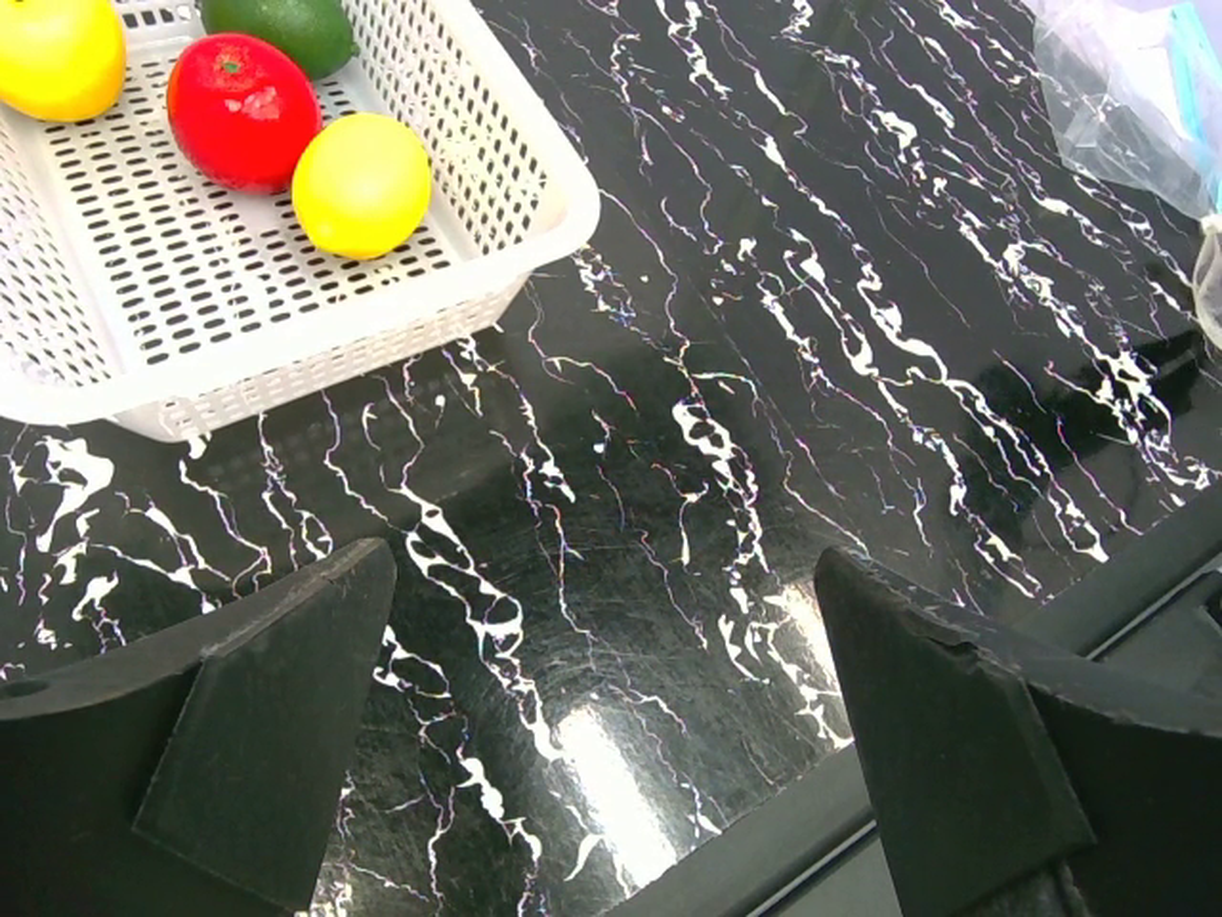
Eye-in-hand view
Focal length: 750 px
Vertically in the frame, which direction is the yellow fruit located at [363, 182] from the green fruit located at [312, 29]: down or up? down
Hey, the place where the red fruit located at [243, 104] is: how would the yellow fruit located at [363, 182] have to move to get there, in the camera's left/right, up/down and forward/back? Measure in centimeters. 6.4 cm to the left, 4.3 cm up, 0.4 cm forward
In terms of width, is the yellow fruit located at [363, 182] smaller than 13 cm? yep
